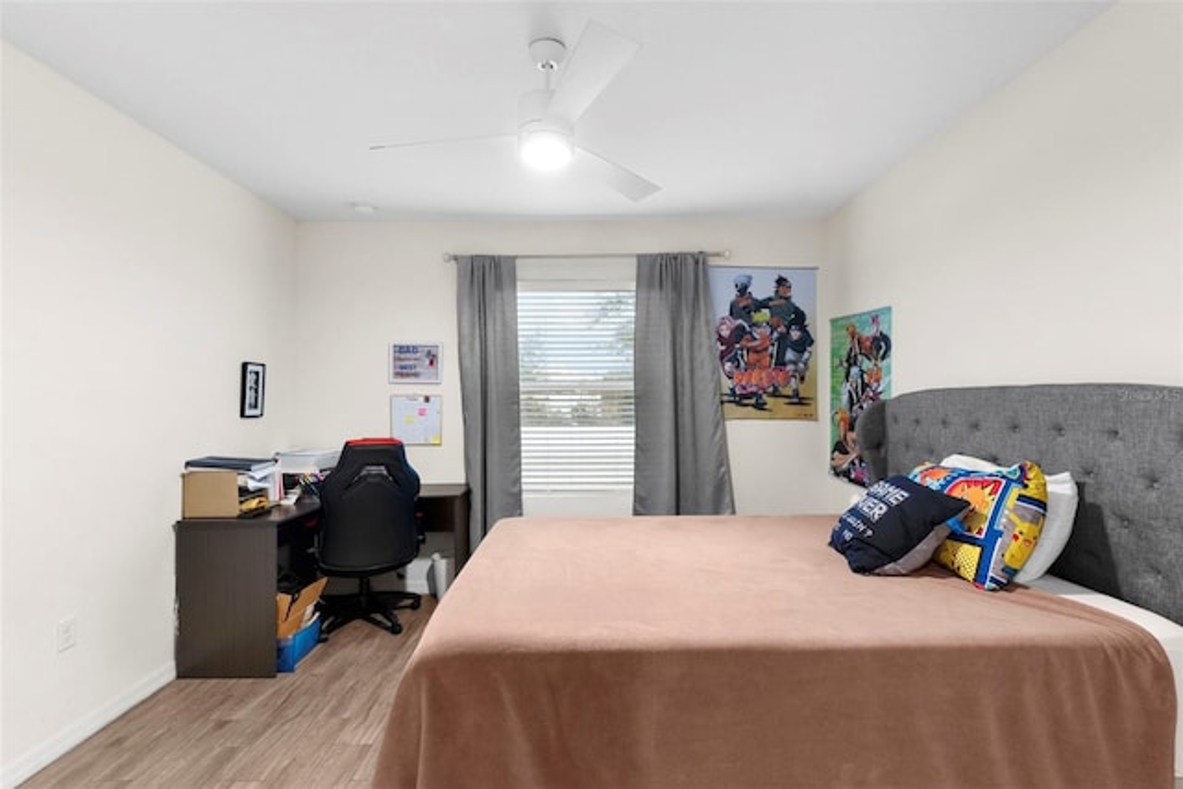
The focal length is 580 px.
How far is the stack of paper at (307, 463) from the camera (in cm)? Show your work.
Endpoints: (275, 458), (339, 456)
True span ≈ 37.7 cm
Span in the image = √((339 − 275)² + (458 − 456)²) = 64 px
Depth = focal length × true span / span in the image = 580 × 37.7 / 64 = 341.7 cm
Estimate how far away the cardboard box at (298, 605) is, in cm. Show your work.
Endpoints: (326, 578), (278, 639)
True span ≈ 39.2 cm
Span in the image = √((326 − 278)² + (639 − 578)²) = 78 px
Depth = focal length × true span / span in the image = 580 × 39.2 / 78 = 291.5 cm
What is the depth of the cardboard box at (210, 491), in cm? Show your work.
Endpoints: (181, 494), (238, 494)
True span ≈ 27.4 cm
Span in the image = 238 − 181 = 57 px
Depth = focal length × true span / span in the image = 580 × 27.4 / 57 = 278.8 cm
